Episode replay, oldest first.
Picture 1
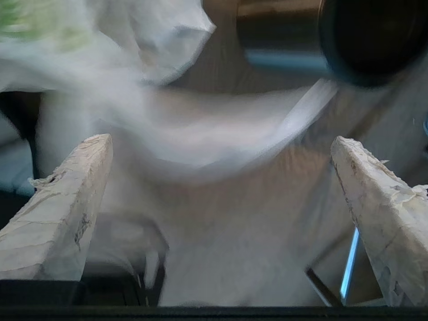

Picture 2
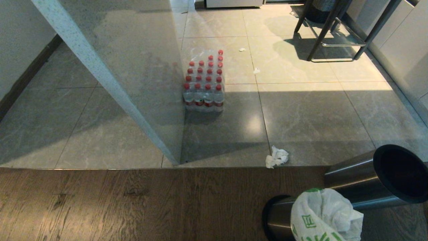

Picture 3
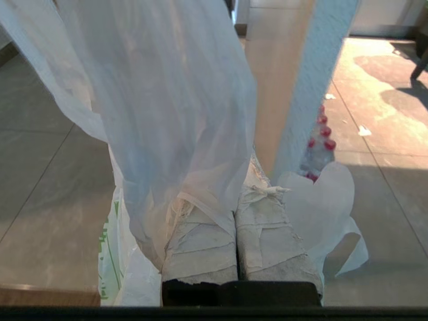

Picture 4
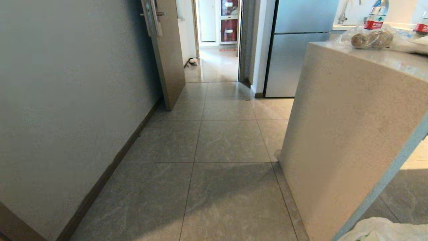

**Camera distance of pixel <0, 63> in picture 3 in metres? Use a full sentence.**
Relative to the camera, pixel <0, 63> in picture 3 sits at a depth of 1.503 meters.

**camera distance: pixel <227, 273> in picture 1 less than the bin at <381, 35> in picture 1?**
No

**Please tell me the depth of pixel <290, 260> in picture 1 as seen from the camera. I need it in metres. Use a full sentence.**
The range from the camera to pixel <290, 260> in picture 1 is 1.114 meters.

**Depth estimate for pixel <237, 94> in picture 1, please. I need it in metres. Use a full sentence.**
From where the picture was taken, pixel <237, 94> in picture 1 is about 0.752 meters away.

